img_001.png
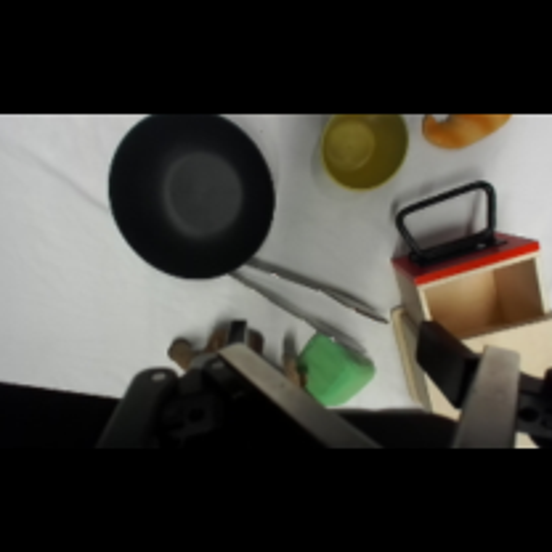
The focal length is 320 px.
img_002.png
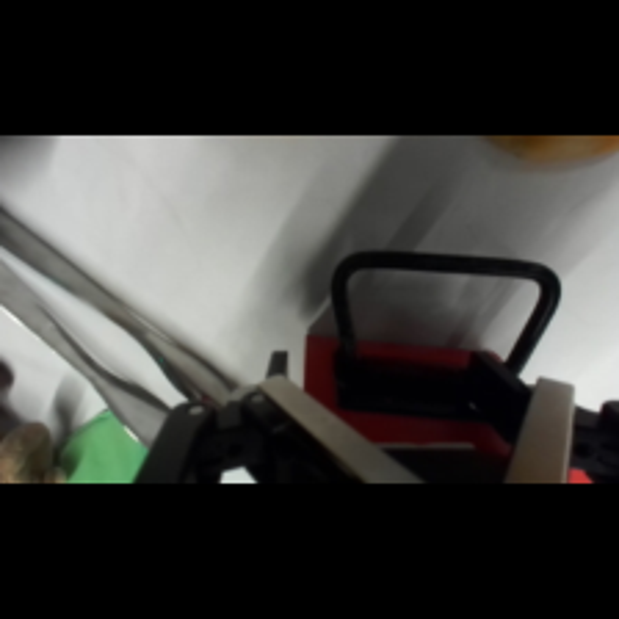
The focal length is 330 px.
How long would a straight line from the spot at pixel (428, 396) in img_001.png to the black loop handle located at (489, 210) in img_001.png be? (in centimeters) 21.8 centimeters.
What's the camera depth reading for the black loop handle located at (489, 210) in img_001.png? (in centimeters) 35.2 centimeters.
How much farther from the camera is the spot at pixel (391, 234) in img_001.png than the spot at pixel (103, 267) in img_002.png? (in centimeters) 21.8 centimeters.
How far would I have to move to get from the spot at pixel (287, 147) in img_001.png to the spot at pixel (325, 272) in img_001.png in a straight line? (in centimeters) 16.2 centimeters.
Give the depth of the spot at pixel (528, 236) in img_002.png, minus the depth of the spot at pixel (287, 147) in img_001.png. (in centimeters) -20.1 centimeters.
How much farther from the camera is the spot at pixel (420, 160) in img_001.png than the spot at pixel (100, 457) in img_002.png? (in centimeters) 15.5 centimeters.
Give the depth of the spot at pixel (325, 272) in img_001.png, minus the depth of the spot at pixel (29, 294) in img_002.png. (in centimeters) 22.9 centimeters.
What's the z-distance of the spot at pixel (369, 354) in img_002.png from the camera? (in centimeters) 17.5 centimeters.
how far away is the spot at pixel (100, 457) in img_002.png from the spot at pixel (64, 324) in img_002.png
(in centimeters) 9.4 centimeters.
